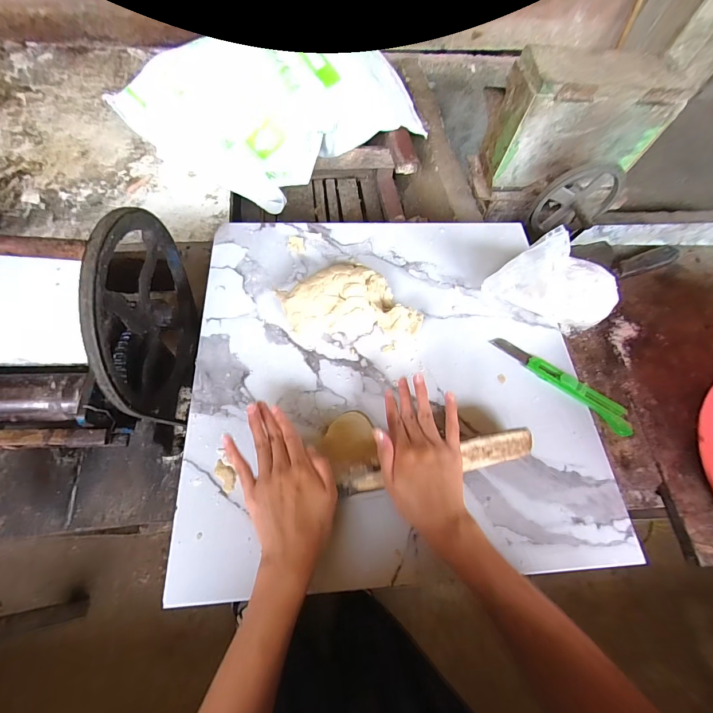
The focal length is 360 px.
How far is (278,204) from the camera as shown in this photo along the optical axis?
2.691 feet

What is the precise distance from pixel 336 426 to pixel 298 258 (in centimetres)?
26.2

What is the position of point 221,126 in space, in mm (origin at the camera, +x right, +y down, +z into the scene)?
(-311, -529, 820)

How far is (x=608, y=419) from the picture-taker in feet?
1.46

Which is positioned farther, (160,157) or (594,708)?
(160,157)

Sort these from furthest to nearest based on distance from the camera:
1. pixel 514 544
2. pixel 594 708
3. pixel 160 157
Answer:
pixel 160 157 > pixel 514 544 > pixel 594 708

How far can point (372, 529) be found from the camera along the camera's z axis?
0.38 m

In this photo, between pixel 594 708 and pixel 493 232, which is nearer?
pixel 594 708

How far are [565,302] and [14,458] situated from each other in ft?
2.88

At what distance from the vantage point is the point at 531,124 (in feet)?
2.47

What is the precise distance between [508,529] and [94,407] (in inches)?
18.86

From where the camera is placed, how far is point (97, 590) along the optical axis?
3.315 ft

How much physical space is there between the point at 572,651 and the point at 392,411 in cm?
24.4

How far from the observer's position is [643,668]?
1035 mm

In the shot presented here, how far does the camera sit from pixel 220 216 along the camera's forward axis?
0.83m

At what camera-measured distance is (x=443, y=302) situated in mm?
514

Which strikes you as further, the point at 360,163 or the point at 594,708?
the point at 360,163

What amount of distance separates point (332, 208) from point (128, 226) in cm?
79.4

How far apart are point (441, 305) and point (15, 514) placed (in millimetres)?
719

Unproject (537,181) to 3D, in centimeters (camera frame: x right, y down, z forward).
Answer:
(44.4, -43.0, 87.4)

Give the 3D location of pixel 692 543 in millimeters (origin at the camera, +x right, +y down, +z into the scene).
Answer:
(383, 214, 406)

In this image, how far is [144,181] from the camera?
33.71 inches

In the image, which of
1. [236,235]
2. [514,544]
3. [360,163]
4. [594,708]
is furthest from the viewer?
[360,163]
